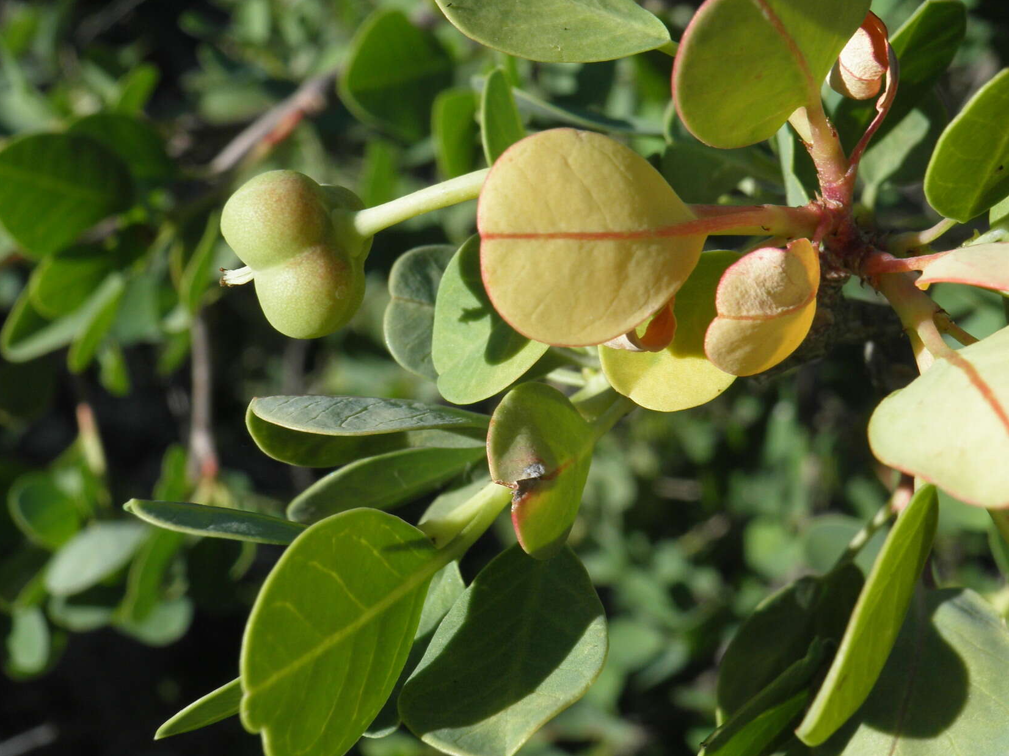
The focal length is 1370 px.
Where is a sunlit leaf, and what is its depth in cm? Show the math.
Location: (875, 619)
Edge pixels: (815, 744), (932, 489)
Size in the image = √((932 - 815)² + (744 - 489)²) = 281 px
Physical size ≈ 1.9 cm
Distance = focal length · physical size / size in the image = 1370 · 1.9 / 281 = 9.3 cm
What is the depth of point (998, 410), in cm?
8.0
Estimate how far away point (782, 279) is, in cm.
9.1
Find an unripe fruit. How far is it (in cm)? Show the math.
Location: (298, 250)
Edge pixels: (263, 174), (335, 330)
Size in the image = √((335 - 263)² + (330 - 174)²) = 172 px
Physical size ≈ 1.3 cm
Distance = focal length · physical size / size in the image = 1370 · 1.3 / 172 = 10.4 cm
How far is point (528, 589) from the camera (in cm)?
11.1
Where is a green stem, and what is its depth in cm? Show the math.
Location: (418, 203)
Edge pixels: (353, 228), (487, 177)
Size in the image = √((487 - 353)² + (228 - 177)²) = 143 px
Physical size ≈ 1.1 cm
Distance = focal length · physical size / size in the image = 1370 · 1.1 / 143 = 10.5 cm
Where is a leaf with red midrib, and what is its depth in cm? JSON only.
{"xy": [1004, 407], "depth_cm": 8.0}
